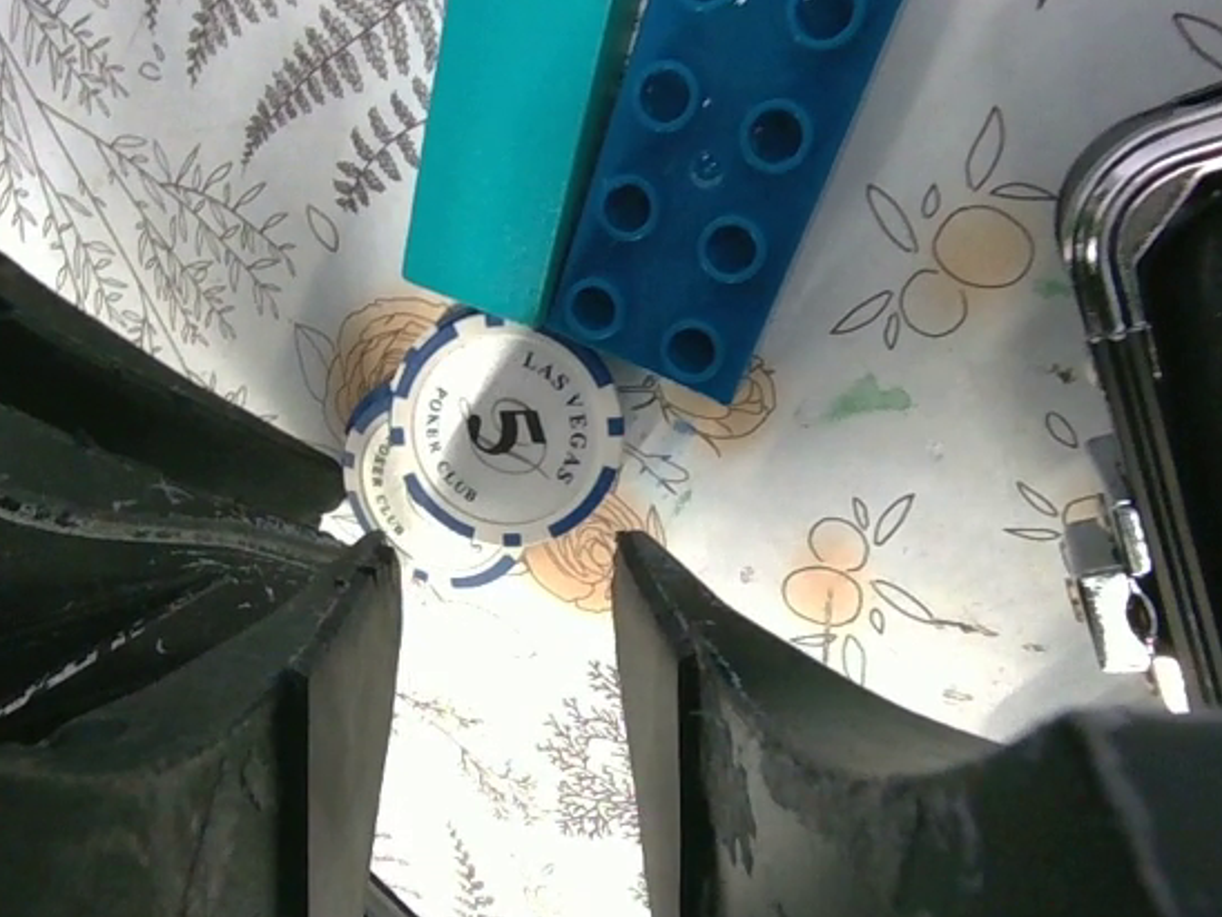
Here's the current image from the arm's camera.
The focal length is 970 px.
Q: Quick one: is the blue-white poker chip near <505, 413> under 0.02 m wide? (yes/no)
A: No
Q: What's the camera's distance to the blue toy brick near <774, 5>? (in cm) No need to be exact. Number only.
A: 13
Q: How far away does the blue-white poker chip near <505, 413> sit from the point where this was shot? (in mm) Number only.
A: 163
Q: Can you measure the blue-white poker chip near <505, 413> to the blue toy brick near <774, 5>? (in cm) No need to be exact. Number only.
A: 7
